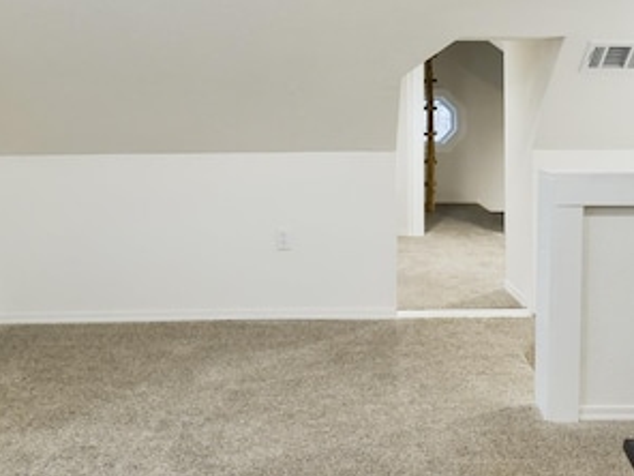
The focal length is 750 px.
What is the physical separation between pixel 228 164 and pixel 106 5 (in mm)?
1122

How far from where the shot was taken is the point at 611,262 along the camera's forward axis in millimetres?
2654

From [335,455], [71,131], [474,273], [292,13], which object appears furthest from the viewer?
[474,273]

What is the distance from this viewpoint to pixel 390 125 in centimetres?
376

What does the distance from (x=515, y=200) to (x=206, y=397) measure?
2.33 metres

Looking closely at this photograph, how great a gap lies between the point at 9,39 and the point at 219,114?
103 cm

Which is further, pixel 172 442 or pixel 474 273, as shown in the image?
pixel 474 273

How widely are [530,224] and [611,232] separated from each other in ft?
5.39

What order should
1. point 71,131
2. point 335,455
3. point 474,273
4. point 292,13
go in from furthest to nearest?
point 474,273 → point 71,131 → point 292,13 → point 335,455

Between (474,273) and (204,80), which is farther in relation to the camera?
(474,273)

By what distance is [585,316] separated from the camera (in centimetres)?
269

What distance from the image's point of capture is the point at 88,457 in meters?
2.53

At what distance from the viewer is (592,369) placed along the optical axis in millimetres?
2727

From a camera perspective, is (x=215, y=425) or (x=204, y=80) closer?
(x=215, y=425)

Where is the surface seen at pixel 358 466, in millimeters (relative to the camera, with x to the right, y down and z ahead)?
(132, 691, 2430)

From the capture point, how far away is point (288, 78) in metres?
3.53

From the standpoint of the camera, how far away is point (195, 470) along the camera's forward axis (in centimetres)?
244

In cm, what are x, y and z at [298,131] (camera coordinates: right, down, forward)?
(-9, -56, 385)

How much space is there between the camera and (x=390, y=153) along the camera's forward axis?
12.9ft

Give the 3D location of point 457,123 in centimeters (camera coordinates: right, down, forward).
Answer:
(162, -133, 846)

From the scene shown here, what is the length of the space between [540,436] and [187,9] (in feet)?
7.18

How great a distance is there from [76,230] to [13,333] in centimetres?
59
